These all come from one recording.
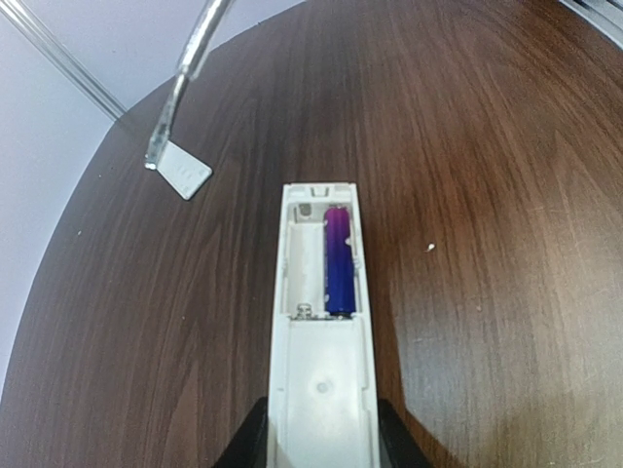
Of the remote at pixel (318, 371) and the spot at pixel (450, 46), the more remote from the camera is the spot at pixel (450, 46).
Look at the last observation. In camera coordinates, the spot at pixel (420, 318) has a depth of 0.111m.
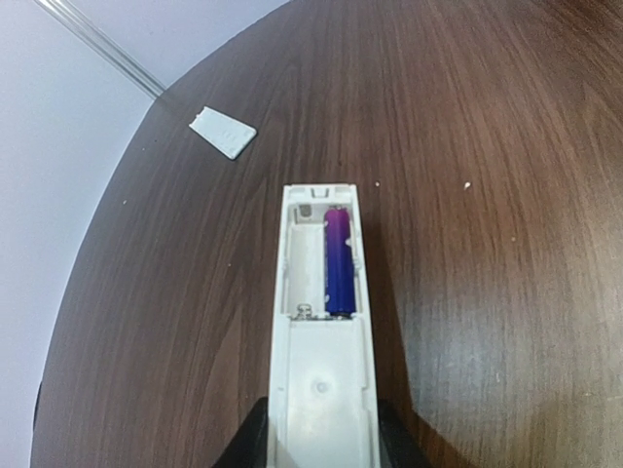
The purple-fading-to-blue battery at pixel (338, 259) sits 0.108m from the camera.
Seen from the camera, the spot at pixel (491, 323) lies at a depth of 0.095m.
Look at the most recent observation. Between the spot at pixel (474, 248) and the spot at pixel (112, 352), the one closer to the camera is the spot at pixel (474, 248).
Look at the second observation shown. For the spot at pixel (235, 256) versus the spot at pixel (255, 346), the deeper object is the spot at pixel (235, 256).
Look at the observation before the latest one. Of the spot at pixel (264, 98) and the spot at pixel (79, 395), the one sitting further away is the spot at pixel (264, 98).
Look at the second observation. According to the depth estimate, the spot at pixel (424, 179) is 0.136m from the camera.
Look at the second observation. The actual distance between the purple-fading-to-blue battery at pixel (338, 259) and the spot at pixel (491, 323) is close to 0.056m.
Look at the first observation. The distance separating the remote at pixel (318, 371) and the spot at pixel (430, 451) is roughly 0.047m.
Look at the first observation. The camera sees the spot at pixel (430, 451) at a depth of 0.086m.
